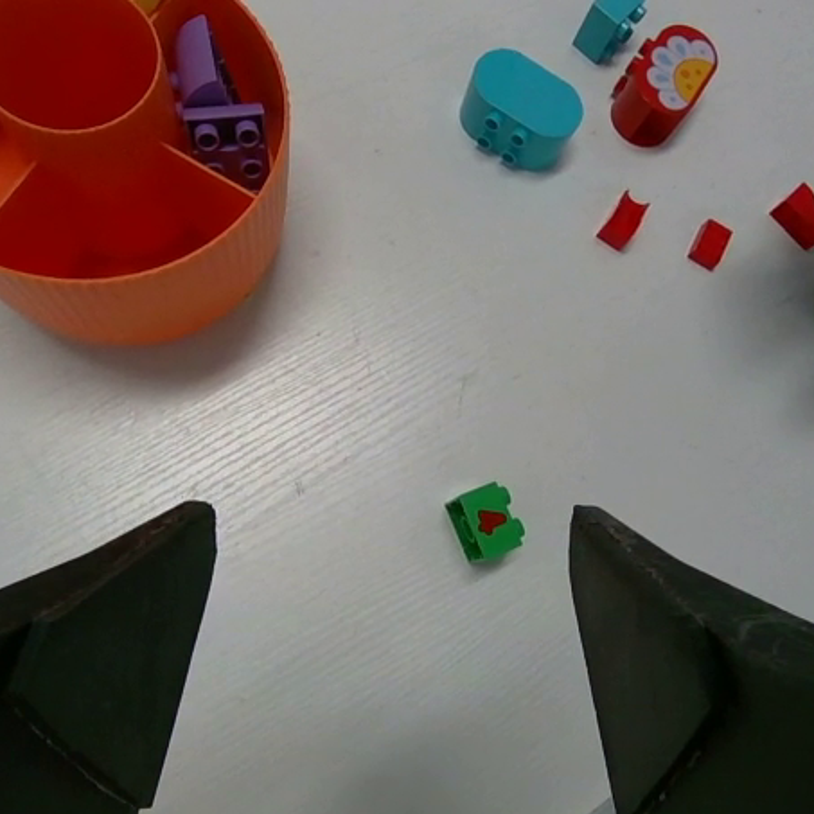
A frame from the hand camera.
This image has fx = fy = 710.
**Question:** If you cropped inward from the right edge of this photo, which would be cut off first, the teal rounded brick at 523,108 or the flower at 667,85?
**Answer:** the flower

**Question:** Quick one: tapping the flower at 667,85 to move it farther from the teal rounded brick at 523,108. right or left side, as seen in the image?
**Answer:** left

